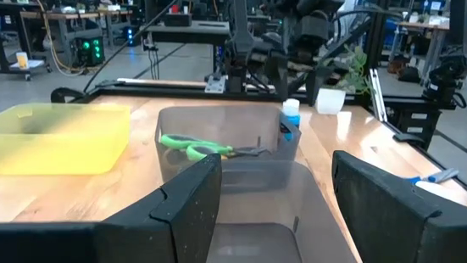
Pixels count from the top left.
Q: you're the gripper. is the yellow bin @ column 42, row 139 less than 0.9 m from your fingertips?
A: yes
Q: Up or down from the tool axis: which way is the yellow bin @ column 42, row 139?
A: down
